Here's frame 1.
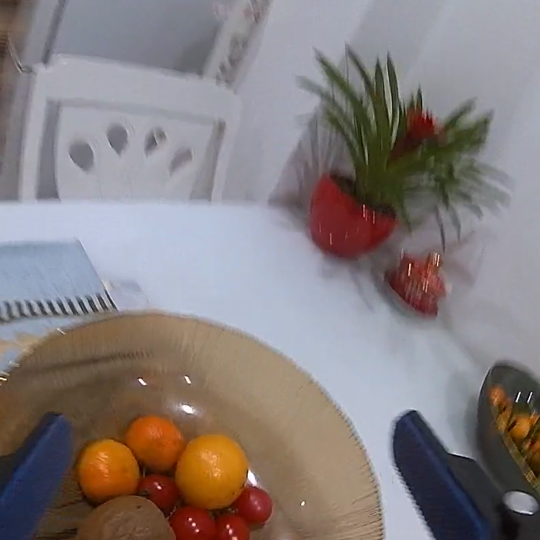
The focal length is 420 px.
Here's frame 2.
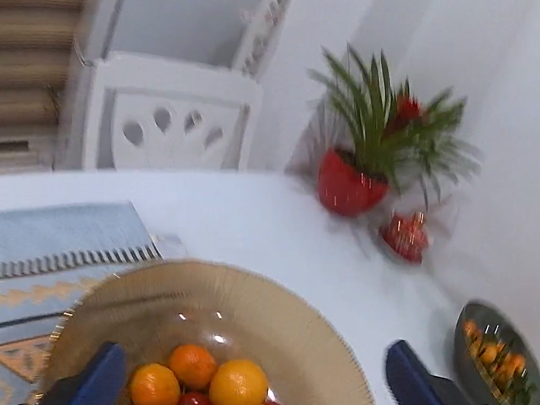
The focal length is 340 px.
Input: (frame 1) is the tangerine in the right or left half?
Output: left
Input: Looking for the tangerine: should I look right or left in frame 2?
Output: left
